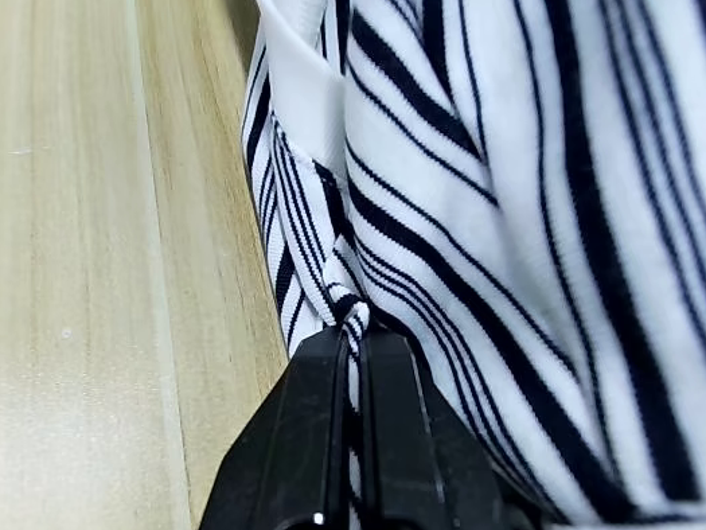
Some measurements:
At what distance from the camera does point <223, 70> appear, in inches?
~5.6in

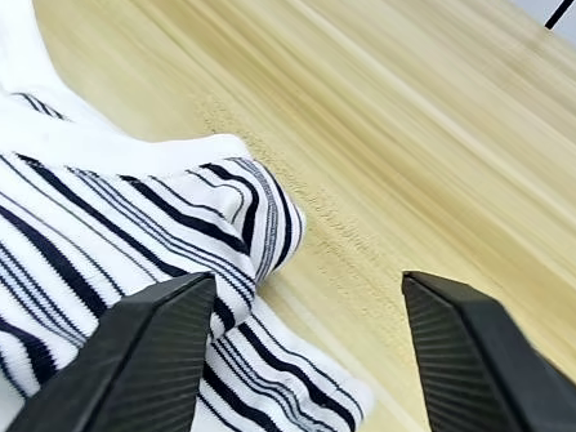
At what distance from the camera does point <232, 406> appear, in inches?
~4.4in

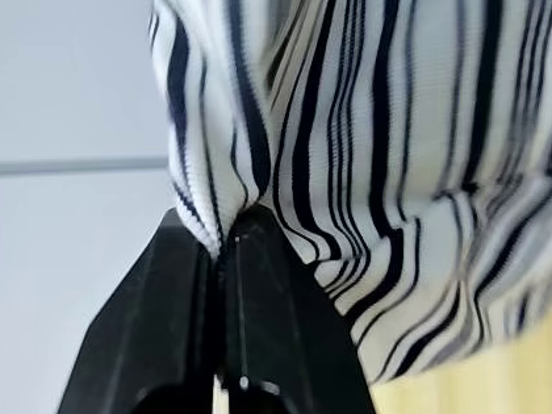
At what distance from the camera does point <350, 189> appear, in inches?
~4.5in

